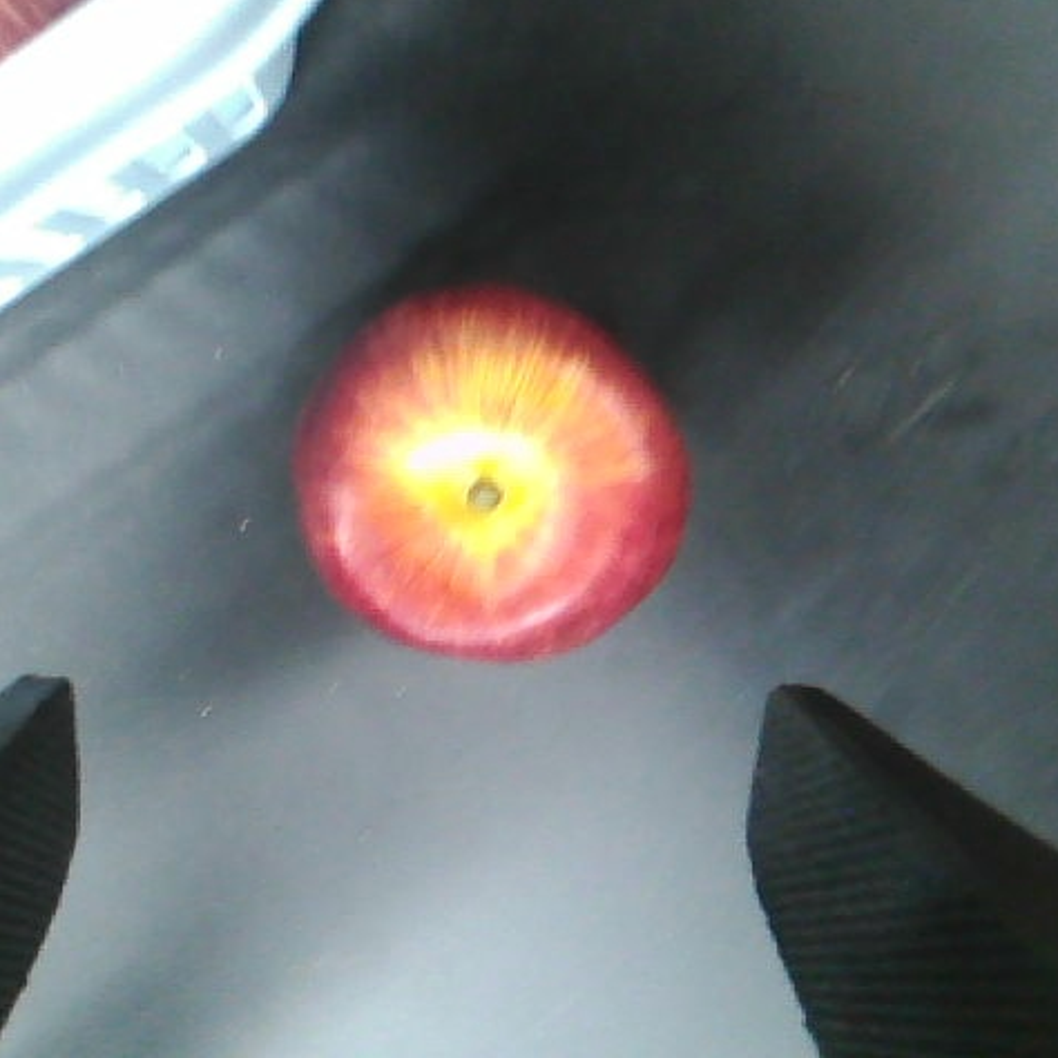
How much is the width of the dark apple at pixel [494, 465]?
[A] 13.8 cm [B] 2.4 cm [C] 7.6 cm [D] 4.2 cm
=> C
